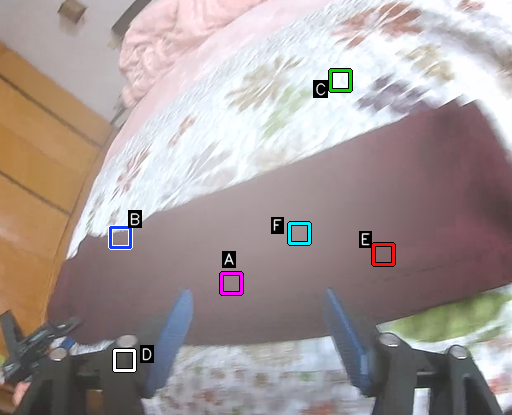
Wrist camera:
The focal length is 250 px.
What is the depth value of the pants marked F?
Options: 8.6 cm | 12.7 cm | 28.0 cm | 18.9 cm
18.9 cm
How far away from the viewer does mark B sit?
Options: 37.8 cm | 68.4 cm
37.8 cm
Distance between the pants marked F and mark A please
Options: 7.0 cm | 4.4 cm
7.0 cm
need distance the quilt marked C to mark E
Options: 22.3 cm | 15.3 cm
22.3 cm
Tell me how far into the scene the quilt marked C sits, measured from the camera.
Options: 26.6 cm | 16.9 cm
26.6 cm
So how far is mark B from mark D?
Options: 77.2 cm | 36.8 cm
36.8 cm
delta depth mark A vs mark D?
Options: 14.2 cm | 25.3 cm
14.2 cm
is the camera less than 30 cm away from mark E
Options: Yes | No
Yes
